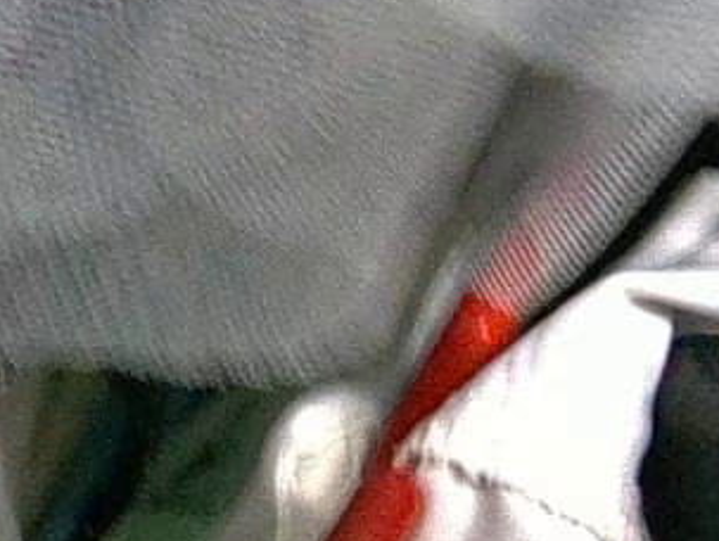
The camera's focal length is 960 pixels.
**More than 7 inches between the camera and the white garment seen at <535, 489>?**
no

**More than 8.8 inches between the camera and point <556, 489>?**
no

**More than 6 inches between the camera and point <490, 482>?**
no

